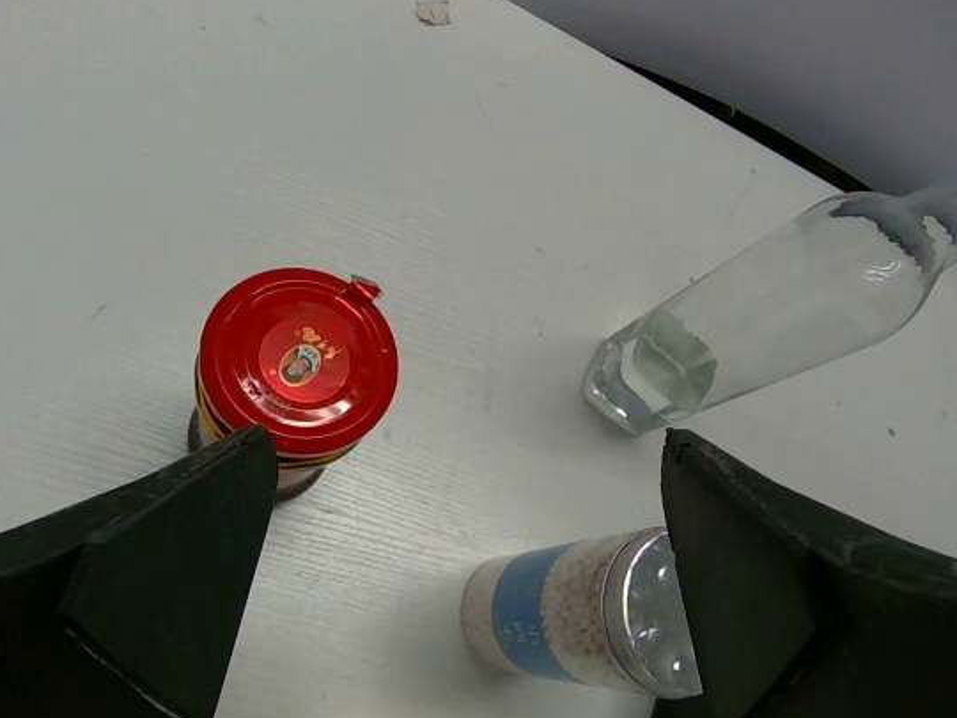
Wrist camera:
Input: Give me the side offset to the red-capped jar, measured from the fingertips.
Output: left by 5.9 centimetres
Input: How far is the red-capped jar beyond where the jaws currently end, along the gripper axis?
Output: 6.4 centimetres
